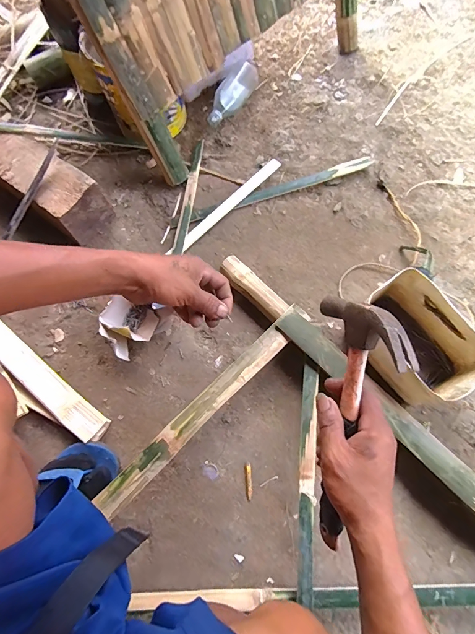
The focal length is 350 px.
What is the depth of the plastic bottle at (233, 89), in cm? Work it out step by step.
Endpoints: (254, 64), (209, 123)
Actual span: about 17.6 cm
Span in the image = sqrt((254 - 209)^2 + (123 - 64)^2) = 74 px
Depth = focal length * actual span / span in the image = 350 * 17.6 / 74 = 83.2 cm
